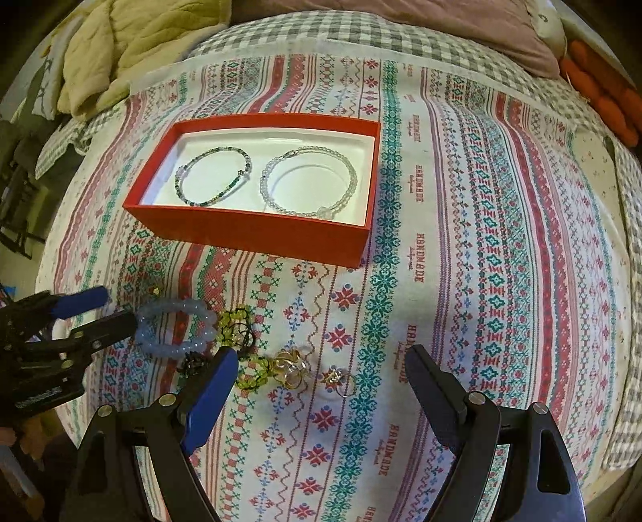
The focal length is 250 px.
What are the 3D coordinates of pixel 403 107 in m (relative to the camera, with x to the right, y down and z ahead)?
(0.087, -0.188, 0.206)

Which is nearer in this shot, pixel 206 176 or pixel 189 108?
pixel 206 176

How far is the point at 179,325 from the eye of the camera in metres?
0.168

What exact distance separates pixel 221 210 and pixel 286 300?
75mm

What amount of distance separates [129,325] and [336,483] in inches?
7.63

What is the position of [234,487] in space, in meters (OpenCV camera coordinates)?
(-0.065, 0.152, 0.128)

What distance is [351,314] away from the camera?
165 mm

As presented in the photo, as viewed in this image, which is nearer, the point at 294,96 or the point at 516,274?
the point at 516,274

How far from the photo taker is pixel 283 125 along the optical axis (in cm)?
15.9

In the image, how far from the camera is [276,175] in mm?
156

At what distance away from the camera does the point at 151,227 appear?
16.3 centimetres

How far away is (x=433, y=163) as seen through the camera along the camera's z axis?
19.1cm

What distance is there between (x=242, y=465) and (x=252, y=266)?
0.147m

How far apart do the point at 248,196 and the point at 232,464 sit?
0.190m

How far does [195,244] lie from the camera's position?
0.183 meters

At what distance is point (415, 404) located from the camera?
14.5cm

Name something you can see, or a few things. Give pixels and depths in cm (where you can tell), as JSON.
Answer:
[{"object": "small ring", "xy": [339, 383]}, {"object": "clear beaded bracelet", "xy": [309, 185]}, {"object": "pale blue bead bracelet", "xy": [176, 327]}, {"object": "dark beaded bracelet", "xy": [212, 176]}, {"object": "patterned cloth", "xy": [481, 240], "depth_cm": 16.9}, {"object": "mauve pillow", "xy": [468, 25]}]

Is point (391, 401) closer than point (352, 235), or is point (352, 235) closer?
point (352, 235)
